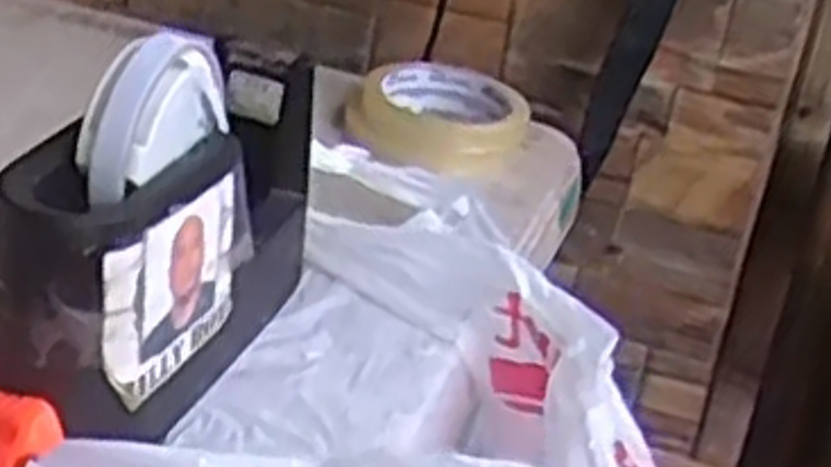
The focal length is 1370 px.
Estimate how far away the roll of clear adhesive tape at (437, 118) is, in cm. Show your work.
Opposite edges: (348, 96), (524, 140)
Real size ≈ 9.8 cm
Size in the image = sqrt((524 - 348)^2 + (140 - 96)^2) = 181 px
Distance = focal length * real size / size in the image = 1370 * 9.8 / 181 = 74.2 cm
